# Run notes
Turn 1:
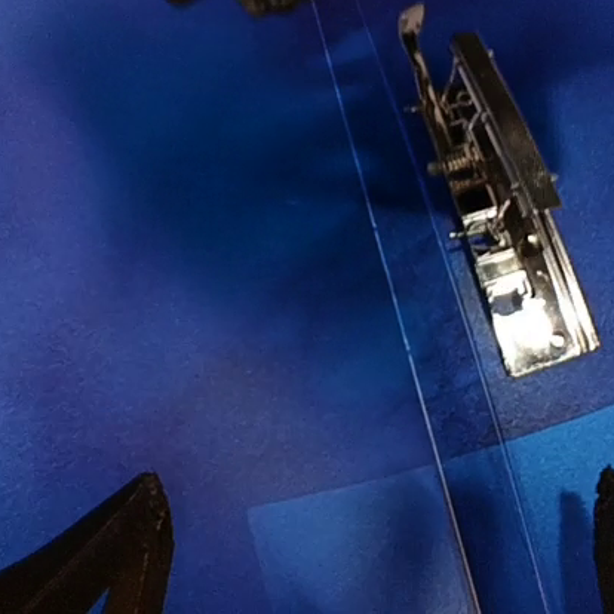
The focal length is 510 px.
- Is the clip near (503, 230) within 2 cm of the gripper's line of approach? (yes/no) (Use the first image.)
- no
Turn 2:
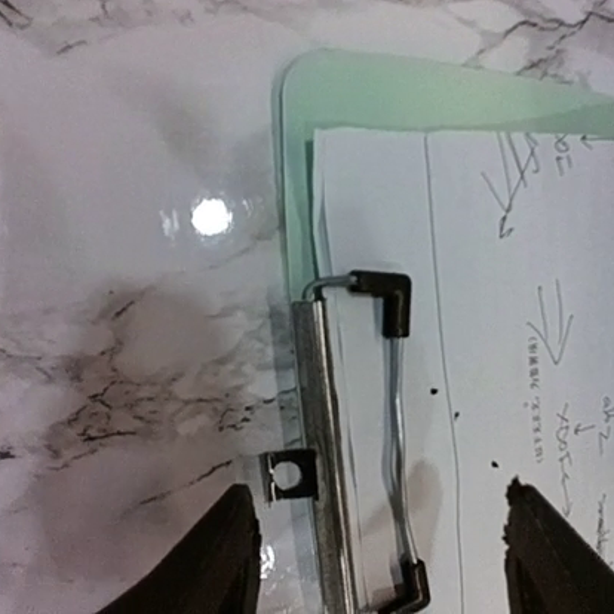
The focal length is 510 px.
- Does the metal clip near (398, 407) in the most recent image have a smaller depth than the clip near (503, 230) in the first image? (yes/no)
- yes
